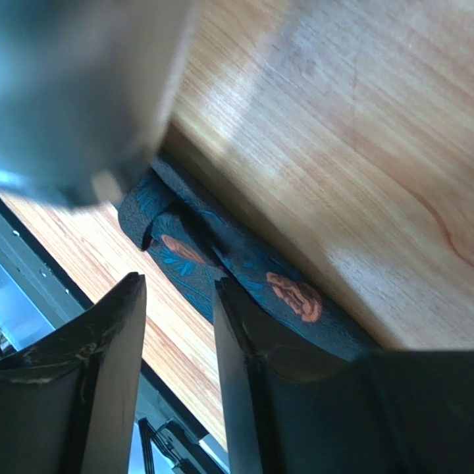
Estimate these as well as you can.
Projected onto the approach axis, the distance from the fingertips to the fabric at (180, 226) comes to 16 mm.
